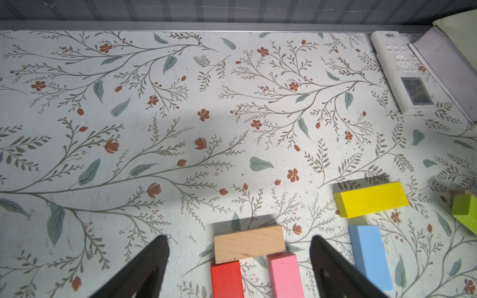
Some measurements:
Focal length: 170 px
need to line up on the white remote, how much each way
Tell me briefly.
About 27.6 centimeters right and 5.9 centimeters up.
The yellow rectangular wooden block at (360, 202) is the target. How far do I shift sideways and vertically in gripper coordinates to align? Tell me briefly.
You'd move 14.9 centimeters right and 6.0 centimeters down.
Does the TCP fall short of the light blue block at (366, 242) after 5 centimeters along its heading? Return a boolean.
True
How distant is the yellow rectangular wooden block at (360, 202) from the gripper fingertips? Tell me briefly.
It measures 18.5 centimeters.
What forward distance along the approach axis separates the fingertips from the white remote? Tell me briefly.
Roughly 22.9 centimeters ahead of the tips.
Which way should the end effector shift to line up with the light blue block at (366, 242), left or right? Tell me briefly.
right
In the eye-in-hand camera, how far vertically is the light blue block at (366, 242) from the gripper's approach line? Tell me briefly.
Jog 8.8 centimeters down.
